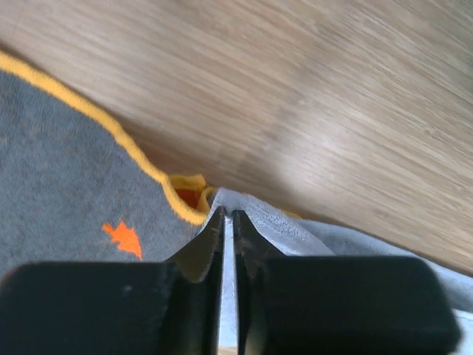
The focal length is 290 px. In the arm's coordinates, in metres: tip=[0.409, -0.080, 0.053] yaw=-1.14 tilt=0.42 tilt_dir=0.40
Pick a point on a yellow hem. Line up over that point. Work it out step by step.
Yellow hem: pixel (188, 212)
Spot straight below the gripper: (230, 189)
Offset right in the picture ≈ -0.026 m
Offset up in the picture ≈ -0.016 m
Picture right, in the arm's axes = (cos(yaw), sin(yaw)) = (cos(-1.14), sin(-1.14)) = (0.418, -0.909)
Picture up, in the arm's axes = (-sin(yaw), cos(yaw)) = (0.909, 0.418)
Move = offset right × picture right + offset up × picture up = -0.026 × (0.418, -0.909) + (-0.016) × (0.909, 0.418) = (-0.025, 0.017) m
Target = tip + move = (0.409, -0.080) + (-0.025, 0.017) = (0.384, -0.063) m
Length of the move = √((-0.025)² + 0.017²) = 0.030 m
Lined up before the move (within 0.02 m)? 0.030 ≥ 0.02, so no
